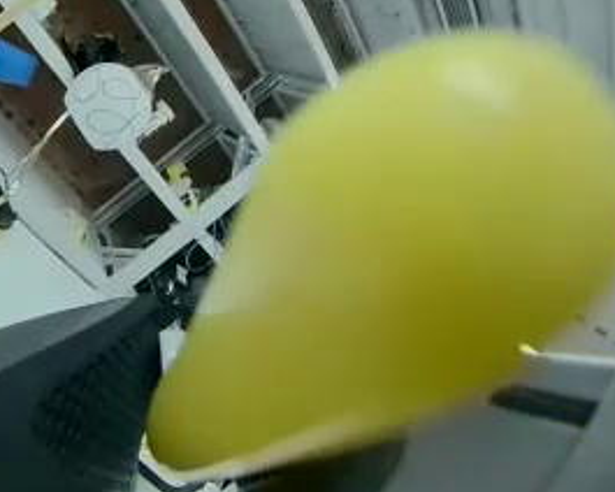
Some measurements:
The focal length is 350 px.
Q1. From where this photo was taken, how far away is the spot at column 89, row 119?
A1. 0.39 meters

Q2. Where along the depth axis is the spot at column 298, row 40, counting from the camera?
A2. 1.37 meters

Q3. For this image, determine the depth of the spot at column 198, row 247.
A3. 1.52 meters

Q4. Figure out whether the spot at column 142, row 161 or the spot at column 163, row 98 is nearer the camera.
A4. the spot at column 142, row 161

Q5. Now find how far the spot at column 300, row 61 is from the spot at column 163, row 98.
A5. 0.73 meters

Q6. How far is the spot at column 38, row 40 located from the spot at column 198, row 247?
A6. 1.07 meters

